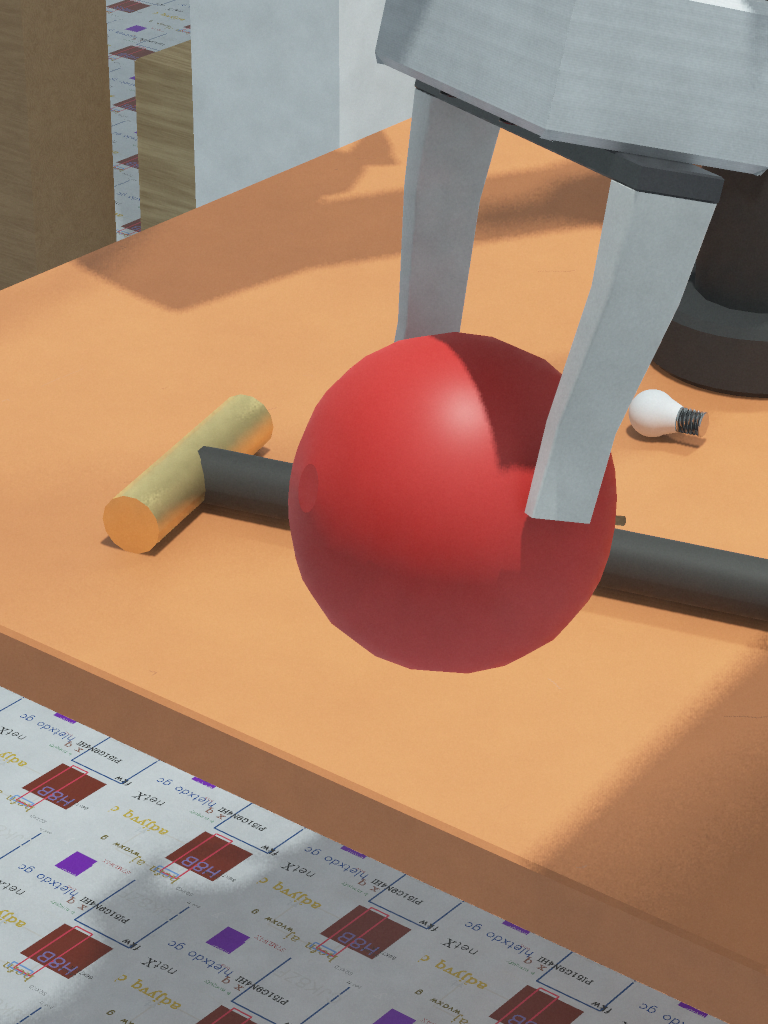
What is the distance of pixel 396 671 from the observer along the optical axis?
107.7cm

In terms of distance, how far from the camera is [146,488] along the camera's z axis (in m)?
1.158

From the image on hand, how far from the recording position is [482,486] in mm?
627

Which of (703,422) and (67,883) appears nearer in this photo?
(703,422)

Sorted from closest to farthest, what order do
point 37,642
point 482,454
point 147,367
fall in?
point 482,454 → point 37,642 → point 147,367

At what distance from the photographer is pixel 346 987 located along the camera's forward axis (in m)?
2.160

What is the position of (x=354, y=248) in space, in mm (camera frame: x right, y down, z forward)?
(-16, -141, 1467)

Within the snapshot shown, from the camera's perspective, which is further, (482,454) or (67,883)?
(67,883)

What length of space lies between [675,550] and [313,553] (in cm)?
48.3

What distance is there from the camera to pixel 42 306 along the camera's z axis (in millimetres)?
1396

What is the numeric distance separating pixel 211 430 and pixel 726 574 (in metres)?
0.245

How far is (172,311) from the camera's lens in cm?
139.1

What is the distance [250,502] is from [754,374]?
26.4cm

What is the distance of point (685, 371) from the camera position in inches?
51.53

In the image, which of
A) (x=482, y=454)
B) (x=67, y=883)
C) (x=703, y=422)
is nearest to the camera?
(x=482, y=454)

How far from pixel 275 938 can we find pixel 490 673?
1.181m

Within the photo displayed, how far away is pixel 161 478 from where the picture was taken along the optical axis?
116.7 centimetres

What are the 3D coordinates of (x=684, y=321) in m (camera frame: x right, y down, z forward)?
(0.142, -0.090, 1.301)

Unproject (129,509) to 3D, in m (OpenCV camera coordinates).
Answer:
(-0.107, -0.001, 1.154)

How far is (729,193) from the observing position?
1.284m

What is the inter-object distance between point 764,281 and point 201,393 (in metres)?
0.271

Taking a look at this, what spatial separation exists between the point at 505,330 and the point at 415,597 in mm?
747
